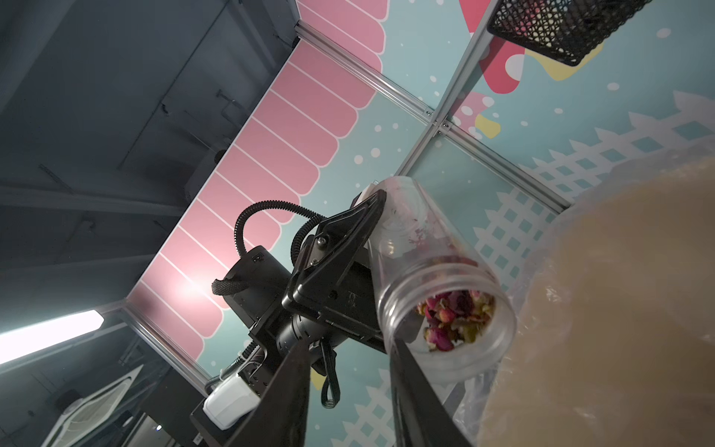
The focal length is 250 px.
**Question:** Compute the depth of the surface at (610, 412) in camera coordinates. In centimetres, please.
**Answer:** Its depth is about 13.6 centimetres.

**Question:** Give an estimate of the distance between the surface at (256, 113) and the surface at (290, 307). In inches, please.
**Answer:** They're about 31.3 inches apart.

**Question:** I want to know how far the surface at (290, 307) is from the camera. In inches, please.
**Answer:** Estimated at 7.5 inches.

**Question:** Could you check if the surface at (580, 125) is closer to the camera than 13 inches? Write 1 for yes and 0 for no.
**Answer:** 0

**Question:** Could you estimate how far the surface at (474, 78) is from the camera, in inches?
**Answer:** The camera is 21.8 inches from the surface at (474, 78).

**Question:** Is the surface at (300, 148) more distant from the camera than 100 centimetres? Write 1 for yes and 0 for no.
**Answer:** 0

